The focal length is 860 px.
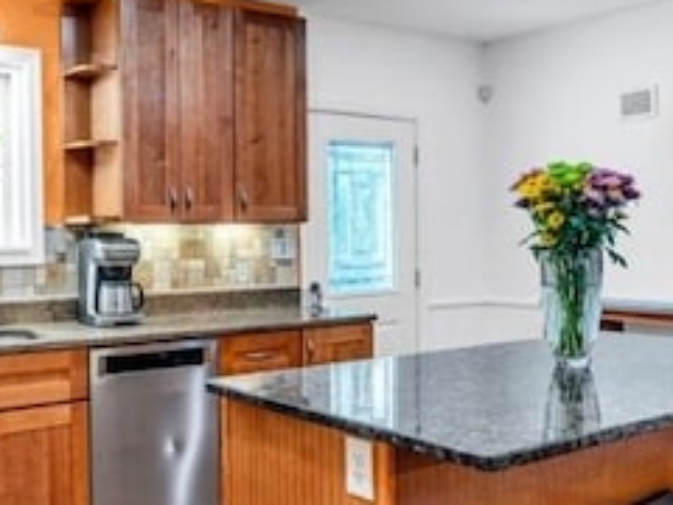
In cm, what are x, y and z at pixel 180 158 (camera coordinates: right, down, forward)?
(-72, -43, 385)

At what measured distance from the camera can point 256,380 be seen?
7.01 ft

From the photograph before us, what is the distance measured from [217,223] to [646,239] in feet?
8.06

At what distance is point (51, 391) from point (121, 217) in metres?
0.88

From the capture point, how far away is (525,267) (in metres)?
5.57

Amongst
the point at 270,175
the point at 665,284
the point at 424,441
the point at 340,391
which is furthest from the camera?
the point at 665,284

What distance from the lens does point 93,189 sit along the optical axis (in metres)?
3.87

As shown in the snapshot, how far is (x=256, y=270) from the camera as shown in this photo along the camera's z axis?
4.56m

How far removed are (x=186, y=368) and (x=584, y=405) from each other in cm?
189

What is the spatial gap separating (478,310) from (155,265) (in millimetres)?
2422

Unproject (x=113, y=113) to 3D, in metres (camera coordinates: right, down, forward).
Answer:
(-0.99, -0.61, 3.67)

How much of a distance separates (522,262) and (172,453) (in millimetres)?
2896

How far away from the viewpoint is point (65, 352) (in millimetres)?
3153

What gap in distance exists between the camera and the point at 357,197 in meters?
5.13

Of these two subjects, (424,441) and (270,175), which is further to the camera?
(270,175)

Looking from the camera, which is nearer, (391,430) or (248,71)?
(391,430)

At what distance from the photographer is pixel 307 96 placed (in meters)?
4.62

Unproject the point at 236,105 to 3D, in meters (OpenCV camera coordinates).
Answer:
(-0.49, -0.70, 4.08)

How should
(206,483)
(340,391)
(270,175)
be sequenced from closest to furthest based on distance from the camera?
(340,391)
(206,483)
(270,175)

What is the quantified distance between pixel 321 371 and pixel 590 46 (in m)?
3.67

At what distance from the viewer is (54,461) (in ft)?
10.3

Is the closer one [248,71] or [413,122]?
[248,71]

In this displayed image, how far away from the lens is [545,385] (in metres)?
2.15
